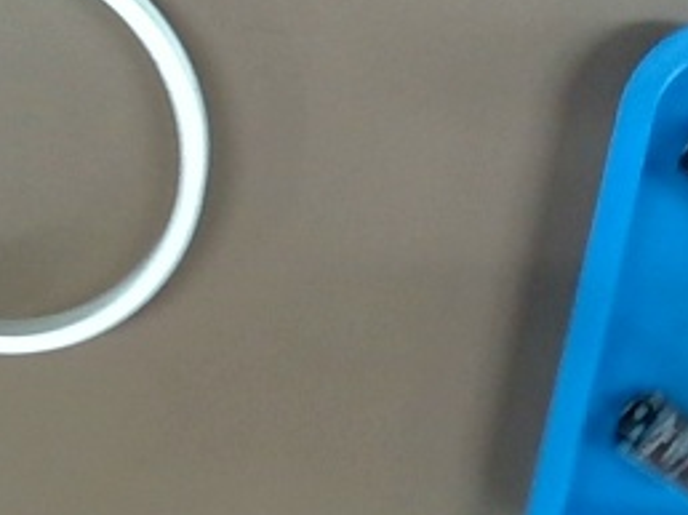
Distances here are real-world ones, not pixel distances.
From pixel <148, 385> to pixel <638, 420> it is 20.7 centimeters.
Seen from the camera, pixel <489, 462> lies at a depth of 45.9 centimeters.
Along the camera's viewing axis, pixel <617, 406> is 45.1 centimeters out.
